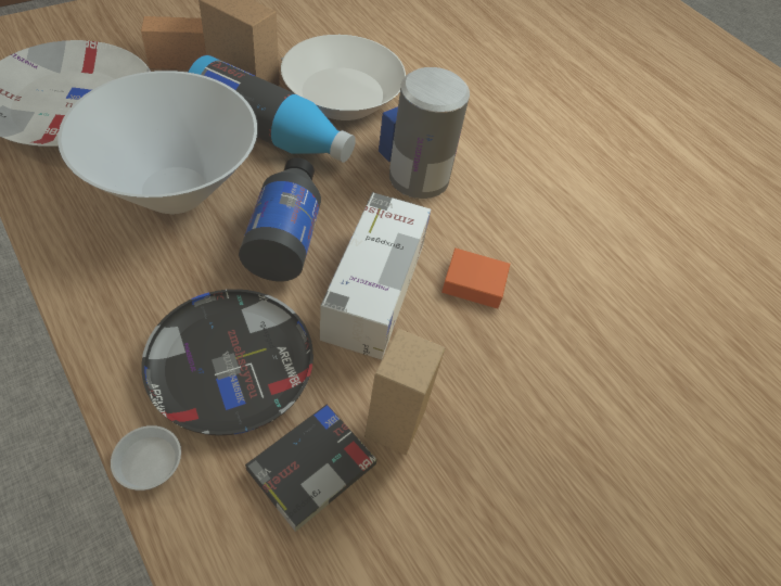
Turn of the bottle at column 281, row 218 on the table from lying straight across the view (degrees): 83
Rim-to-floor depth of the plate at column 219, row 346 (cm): 1.1
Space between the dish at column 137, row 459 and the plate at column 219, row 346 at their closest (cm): 0.6
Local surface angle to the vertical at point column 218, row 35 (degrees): 0
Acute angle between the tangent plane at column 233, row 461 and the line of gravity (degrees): 90
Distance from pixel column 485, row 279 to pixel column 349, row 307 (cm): 14.8
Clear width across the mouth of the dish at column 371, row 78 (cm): 14.2
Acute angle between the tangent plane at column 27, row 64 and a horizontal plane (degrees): 33
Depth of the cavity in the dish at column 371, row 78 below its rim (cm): 3.0
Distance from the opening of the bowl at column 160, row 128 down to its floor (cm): 7.7
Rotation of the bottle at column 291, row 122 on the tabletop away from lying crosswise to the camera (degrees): 29
